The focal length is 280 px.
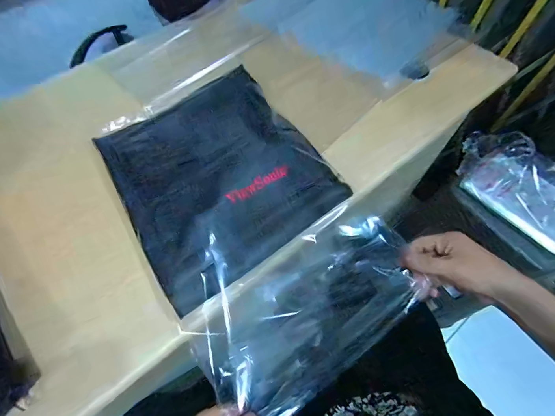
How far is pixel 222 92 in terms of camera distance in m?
0.448

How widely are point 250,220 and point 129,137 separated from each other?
0.782ft

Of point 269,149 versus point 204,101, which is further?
point 204,101

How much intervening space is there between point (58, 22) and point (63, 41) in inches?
2.31

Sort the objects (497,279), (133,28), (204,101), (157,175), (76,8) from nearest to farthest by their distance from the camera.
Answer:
(497,279), (157,175), (204,101), (76,8), (133,28)

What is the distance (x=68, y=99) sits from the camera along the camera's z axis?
0.493 metres

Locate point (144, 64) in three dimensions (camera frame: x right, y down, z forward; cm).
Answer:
(-26.4, -28.5, 55.8)

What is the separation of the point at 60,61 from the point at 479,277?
1.294 metres

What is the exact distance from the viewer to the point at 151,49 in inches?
21.77

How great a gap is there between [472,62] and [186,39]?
528 millimetres

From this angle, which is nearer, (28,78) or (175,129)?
(175,129)

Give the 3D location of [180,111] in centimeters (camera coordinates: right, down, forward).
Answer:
(-15.3, -15.3, 44.6)

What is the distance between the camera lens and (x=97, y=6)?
90.8cm

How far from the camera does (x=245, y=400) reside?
297mm

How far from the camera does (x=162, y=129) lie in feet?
1.413

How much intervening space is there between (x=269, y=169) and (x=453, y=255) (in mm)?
249

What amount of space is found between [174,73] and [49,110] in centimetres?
23.7

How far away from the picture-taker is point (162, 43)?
0.557 m

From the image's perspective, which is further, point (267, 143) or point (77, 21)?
point (77, 21)

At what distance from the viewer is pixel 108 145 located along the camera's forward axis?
42.1 centimetres

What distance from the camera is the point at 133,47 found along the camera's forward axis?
536mm

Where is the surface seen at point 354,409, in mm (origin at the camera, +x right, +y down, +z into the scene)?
(101, 263, 368)

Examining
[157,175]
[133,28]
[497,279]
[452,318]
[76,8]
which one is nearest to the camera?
[497,279]
